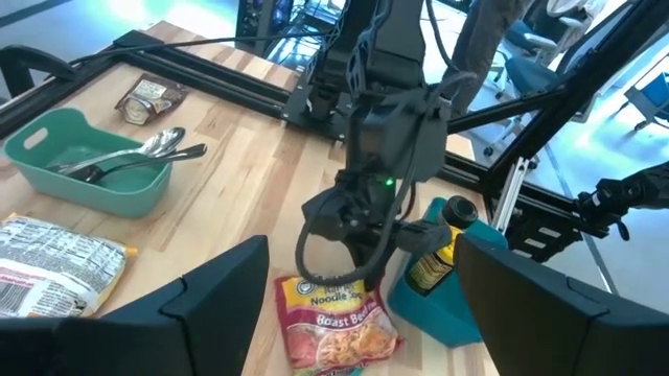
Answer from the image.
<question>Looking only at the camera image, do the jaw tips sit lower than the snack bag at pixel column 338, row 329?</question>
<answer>no</answer>
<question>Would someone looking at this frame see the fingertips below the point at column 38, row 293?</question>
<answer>no</answer>
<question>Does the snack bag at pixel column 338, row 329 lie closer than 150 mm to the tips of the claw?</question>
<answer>no</answer>
